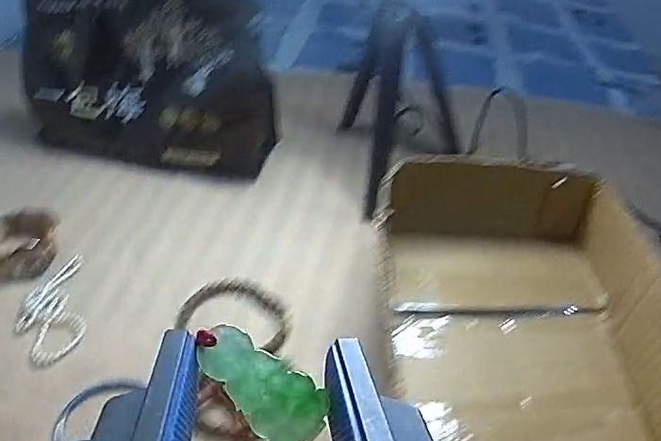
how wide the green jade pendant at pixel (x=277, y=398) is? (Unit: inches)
approx. 0.5 inches
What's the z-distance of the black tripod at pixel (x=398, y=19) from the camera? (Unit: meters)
approx. 0.414 meters
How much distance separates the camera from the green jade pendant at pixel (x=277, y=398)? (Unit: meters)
approx. 0.114 meters
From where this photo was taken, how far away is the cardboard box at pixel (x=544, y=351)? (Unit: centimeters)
approx. 32.3 centimeters
